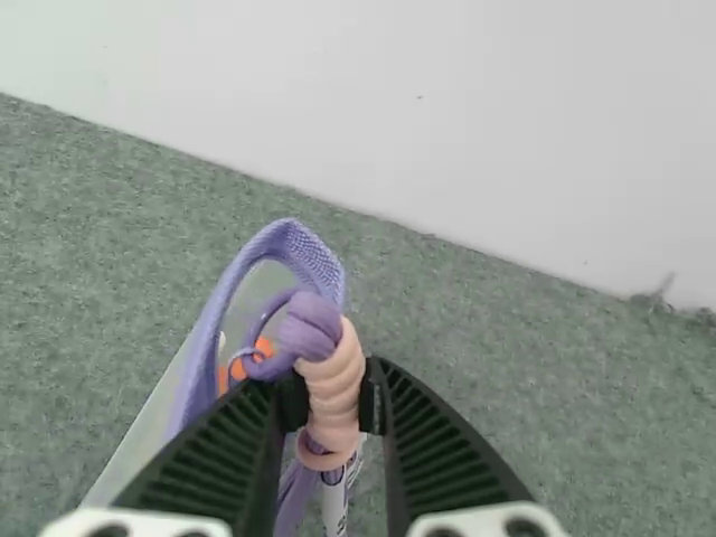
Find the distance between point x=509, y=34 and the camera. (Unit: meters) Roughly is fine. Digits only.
0.35
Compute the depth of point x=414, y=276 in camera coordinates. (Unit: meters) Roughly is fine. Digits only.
0.45
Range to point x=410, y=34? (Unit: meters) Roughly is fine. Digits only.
0.36
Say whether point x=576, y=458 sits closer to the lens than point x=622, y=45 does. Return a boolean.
false
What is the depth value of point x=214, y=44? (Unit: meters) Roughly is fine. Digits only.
0.38
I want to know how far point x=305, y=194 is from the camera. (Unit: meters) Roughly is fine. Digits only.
0.47
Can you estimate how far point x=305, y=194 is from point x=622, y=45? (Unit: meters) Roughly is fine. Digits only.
0.28
